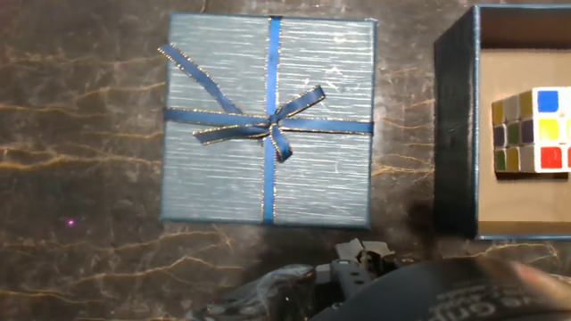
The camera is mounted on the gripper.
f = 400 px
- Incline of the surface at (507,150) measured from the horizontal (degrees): 85 degrees
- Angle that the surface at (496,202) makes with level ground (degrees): 0 degrees
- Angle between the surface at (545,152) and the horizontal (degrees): 21 degrees
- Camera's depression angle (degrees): 89 degrees
